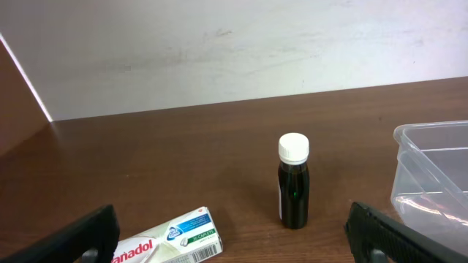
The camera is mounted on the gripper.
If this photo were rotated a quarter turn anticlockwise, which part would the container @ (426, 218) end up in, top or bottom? top
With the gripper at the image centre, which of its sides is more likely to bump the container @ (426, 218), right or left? right
